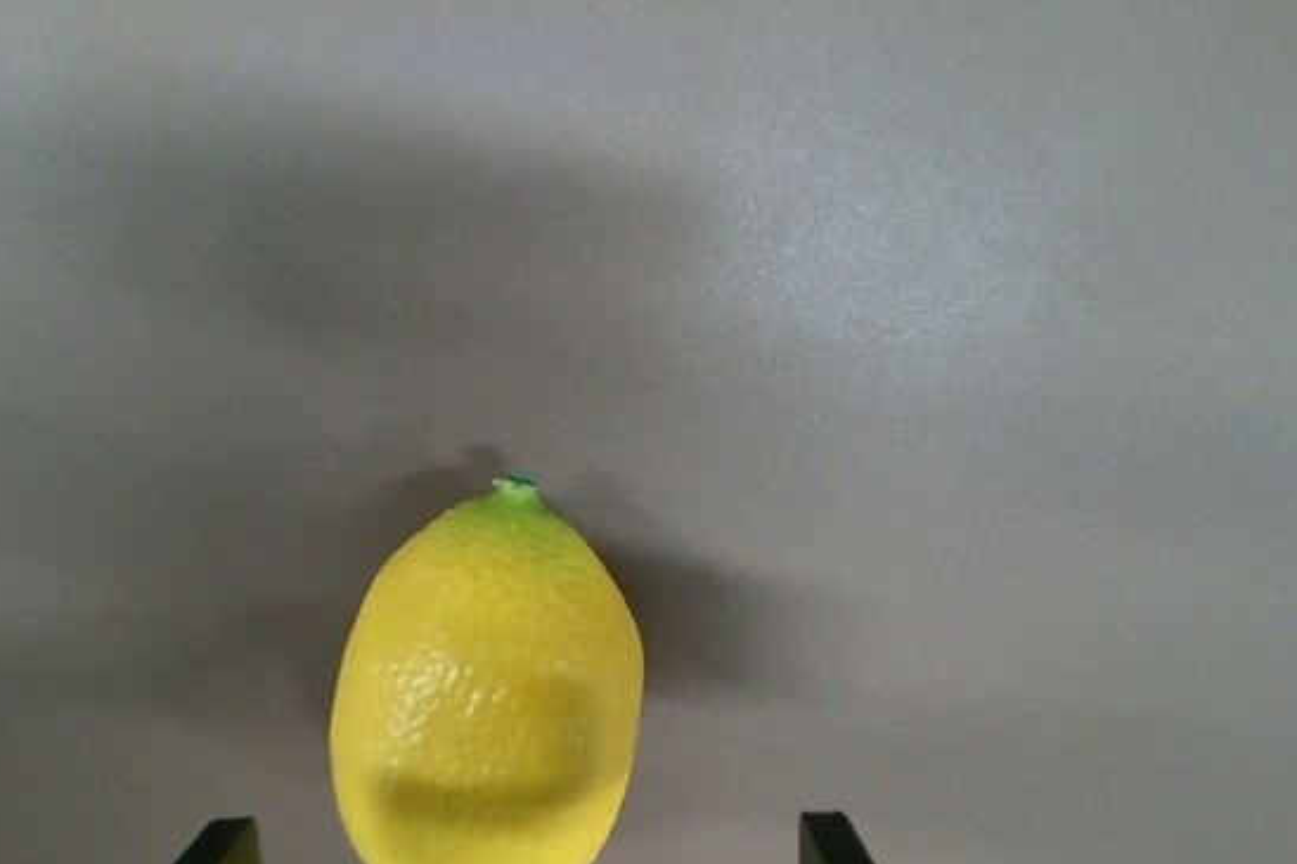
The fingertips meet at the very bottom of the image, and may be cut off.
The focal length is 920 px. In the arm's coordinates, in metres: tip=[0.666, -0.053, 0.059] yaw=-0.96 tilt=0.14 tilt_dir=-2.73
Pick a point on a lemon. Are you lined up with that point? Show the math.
Lemon: at (484, 725)
Spot straight below the gripper: (534, 811)
Offset right in the picture ~ -0.009 m
Offset up in the picture ~ 0.017 m
Picture right, in the arm's axes = (cos(yaw), sin(yaw)) = (cos(-0.96), sin(-0.96)) = (0.574, -0.819)
Picture up, in the arm's axes = (-sin(yaw), cos(yaw)) = (0.819, 0.574)
Move = offset right * picture right + offset up * picture up = -0.009 * (0.574, -0.819) + 0.017 * (0.819, 0.574) = (0.009, 0.017) m
Target = tip + move = (0.666, -0.053) + (0.009, 0.017) = (0.675, -0.036) m
Length of the move = sqrt(0.009**2 + 0.017**2) = 0.019 m
Lined up (within 0.02 m)? 0.019 < 0.02, so yes
